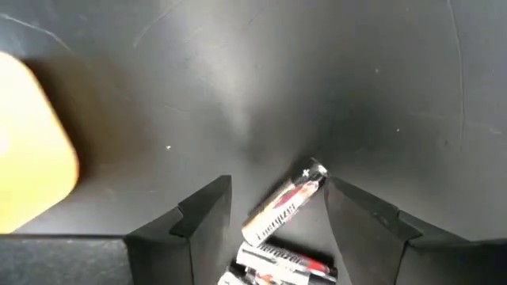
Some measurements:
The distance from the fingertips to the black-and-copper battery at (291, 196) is 0.8 cm.
